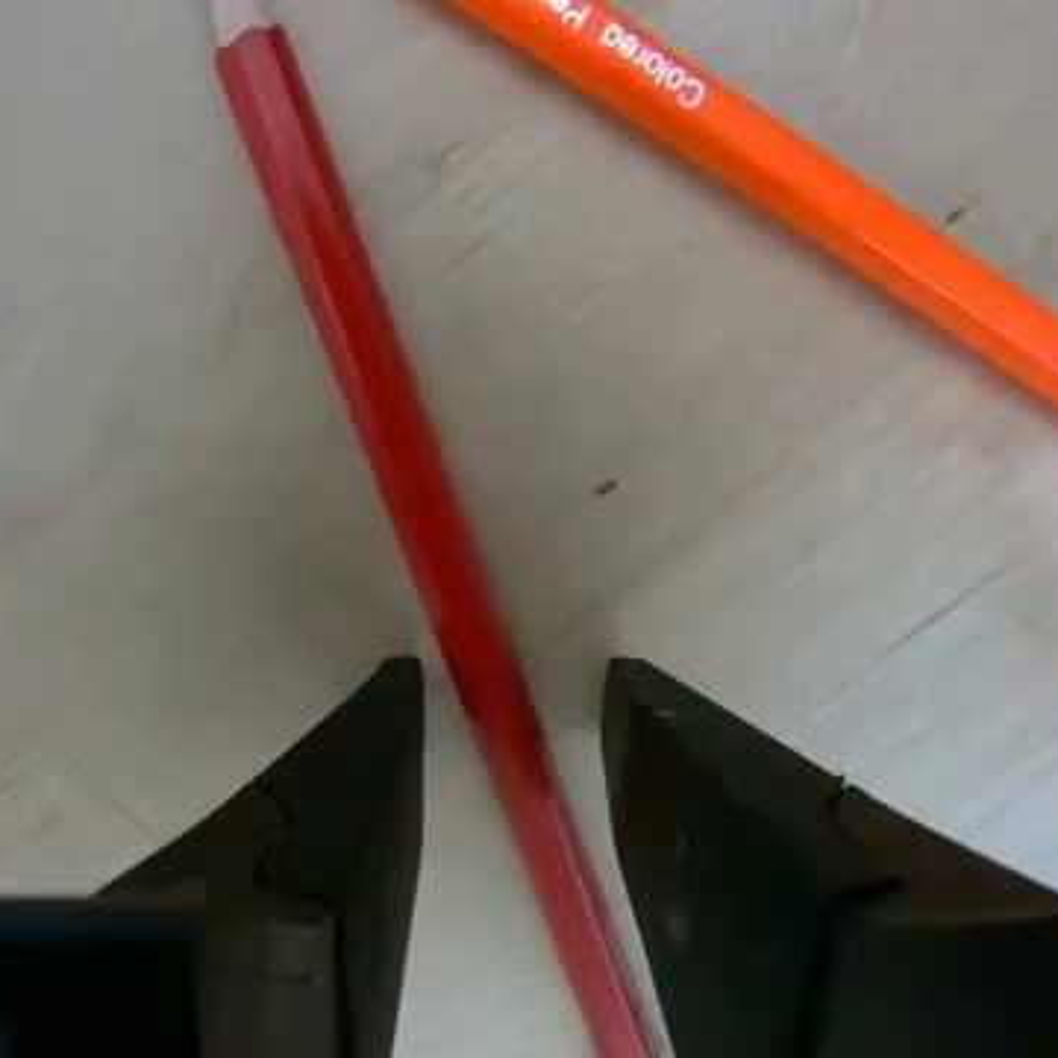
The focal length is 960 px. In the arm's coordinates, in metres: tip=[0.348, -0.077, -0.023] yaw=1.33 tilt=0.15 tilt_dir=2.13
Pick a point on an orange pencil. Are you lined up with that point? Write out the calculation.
Orange pencil: pixel (927, 265)
Going straight down, the gripper lands at: (490, 704)
Error right in the image ≈ 0.035 m
Error up in the image ≈ 0.048 m
Image right, in the arm's axes = (cos(yaw), sin(yaw)) = (cos(1.33), sin(1.33)) = (0.238, 0.971)
Image up, in the arm's axes = (-sin(yaw), cos(yaw)) = (-0.971, 0.238)
Move = error right × image right + error up × image up = 0.035 × (0.238, 0.971) + 0.048 × (-0.971, 0.238) = (-0.038, 0.045) m
Goal = tip + move = (0.348, -0.077) + (-0.038, 0.045) = (0.310, -0.032) m
Length of the move = √((-0.038)² + 0.045²) = 0.059 m
Lined up (within 0.02 m)? 0.059 ≥ 0.02, so no
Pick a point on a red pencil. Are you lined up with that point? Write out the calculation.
Red pencil: pixel (392, 442)
Going straight down, the gripper lands at: (490, 704)
Error right in the image ≈ -0.012 m
Error up in the image ≈ 0.032 m
Image right, in the arm's axes = (cos(yaw), sin(yaw)) = (cos(1.33), sin(1.33)) = (0.238, 0.971)
Image up, in the arm's axes = (-sin(yaw), cos(yaw)) = (-0.971, 0.238)
Move = error right × image right + error up × image up = -0.012 × (0.238, 0.971) + 0.032 × (-0.971, 0.238) = (-0.034, -0.004) m
Goal = tip + move = (0.348, -0.077) + (-0.034, -0.004) = (0.314, -0.081) m
Length of the move = √((-0.034)² + (-0.004)²) = 0.034 m
Lined up (within 0.02 m)? 0.034 ≥ 0.02, so no
